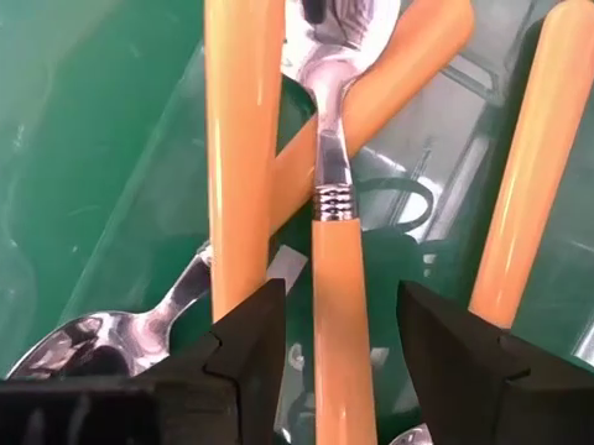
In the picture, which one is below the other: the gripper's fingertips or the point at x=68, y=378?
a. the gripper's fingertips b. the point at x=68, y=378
b. the point at x=68, y=378
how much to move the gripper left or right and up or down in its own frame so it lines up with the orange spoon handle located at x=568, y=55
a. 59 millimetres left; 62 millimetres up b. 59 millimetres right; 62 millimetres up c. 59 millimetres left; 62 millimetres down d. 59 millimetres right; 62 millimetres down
b. 59 millimetres right; 62 millimetres up
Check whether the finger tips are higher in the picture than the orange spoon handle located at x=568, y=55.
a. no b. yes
a. no
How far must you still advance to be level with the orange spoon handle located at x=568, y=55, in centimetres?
1.9 centimetres
